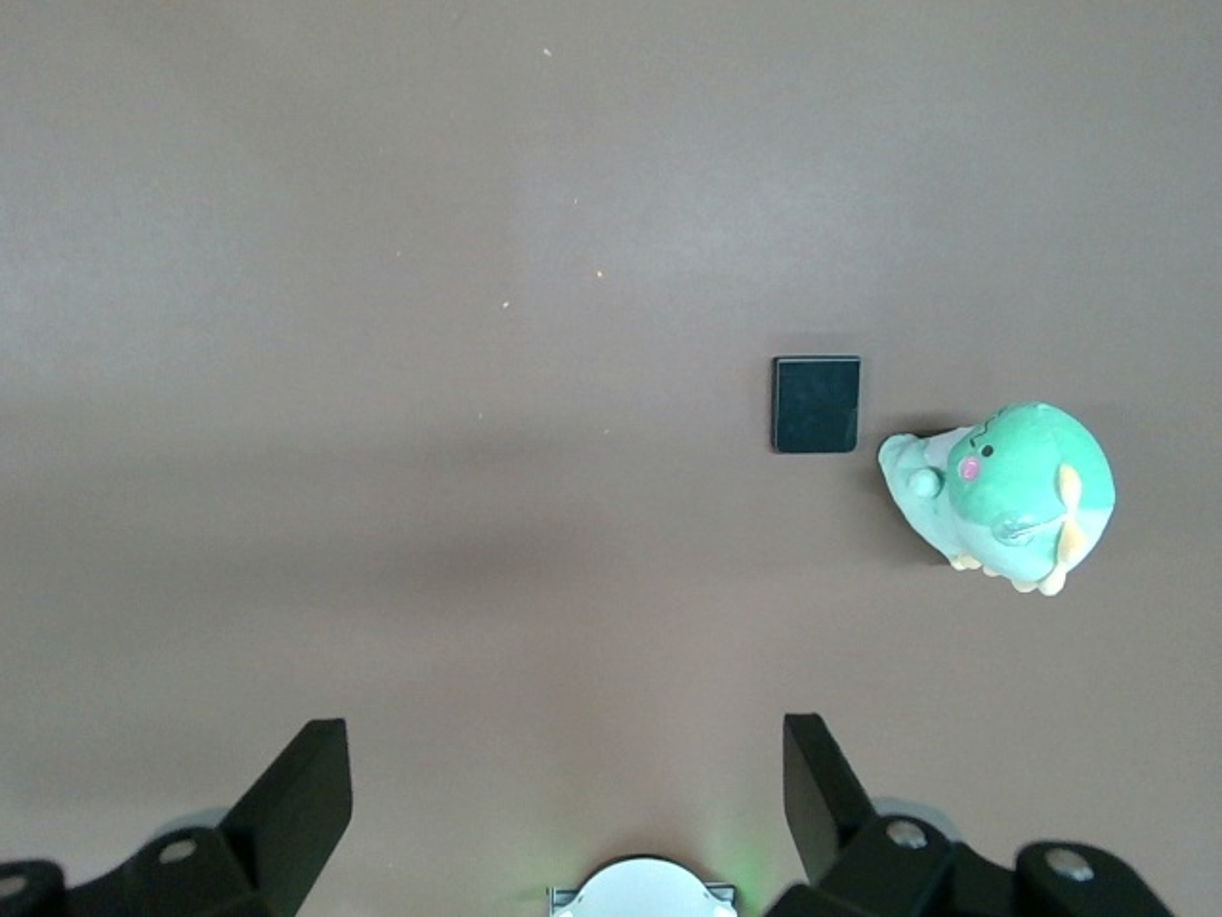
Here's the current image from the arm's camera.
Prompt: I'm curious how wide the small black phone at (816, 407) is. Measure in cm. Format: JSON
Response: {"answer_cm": 7.4}

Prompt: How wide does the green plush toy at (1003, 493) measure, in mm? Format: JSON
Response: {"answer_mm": 153}

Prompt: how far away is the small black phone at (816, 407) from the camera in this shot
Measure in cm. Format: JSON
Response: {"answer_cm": 63.8}

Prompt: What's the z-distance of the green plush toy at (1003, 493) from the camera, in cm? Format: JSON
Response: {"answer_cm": 49.0}

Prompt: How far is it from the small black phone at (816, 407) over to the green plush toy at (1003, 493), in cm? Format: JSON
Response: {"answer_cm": 18.4}

